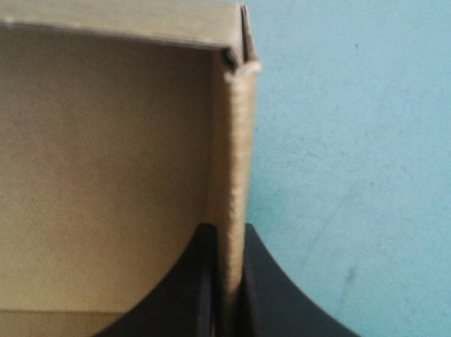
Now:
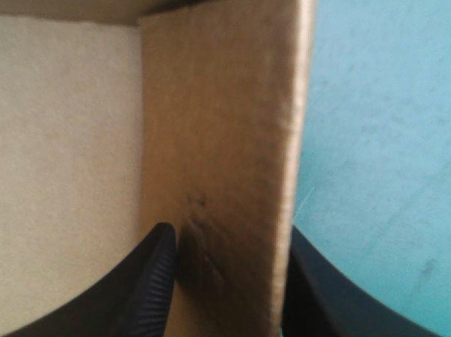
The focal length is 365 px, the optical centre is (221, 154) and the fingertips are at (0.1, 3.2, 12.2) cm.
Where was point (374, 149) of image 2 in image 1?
[298, 178]
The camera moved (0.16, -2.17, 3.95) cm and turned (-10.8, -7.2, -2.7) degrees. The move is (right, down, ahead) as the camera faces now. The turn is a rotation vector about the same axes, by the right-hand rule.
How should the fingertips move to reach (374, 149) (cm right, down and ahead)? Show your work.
Match in image 1: (298, 178)
Lens distortion: small
With the camera's turn undone = (298, 178) rotated by (10.8, 7.2, 2.7) degrees = (348, 113)
Parallax in y = 113 − 149 = -36 px
Pixels from centre = 113 − 154 = -41 px
Depth = (focal length × move down − pixels from centre × move ahead) / parallax = (365 × (-2.17) − (-41) × 3.95) / (-36) = (-792.05 − (-161.95)) / (-36) = -630.1 / (-36) = 17.5 cm
Right of the camera = (x − centre x) × depth / focal length = (374 − 221) × 17.5 / 365 = 7.3 cm
Down from the camera = (y − centre y) × depth / focal length = (149 − 154) × 17.5 / 365 = -0.2 cm
From the fingertips = (right, down, depth) − fingertips = (7.3, -0.2, 17.5) − (0.1, 3.2, 12.2) = (7.2, -3.4, 5.3) cm
Between the fingers? no
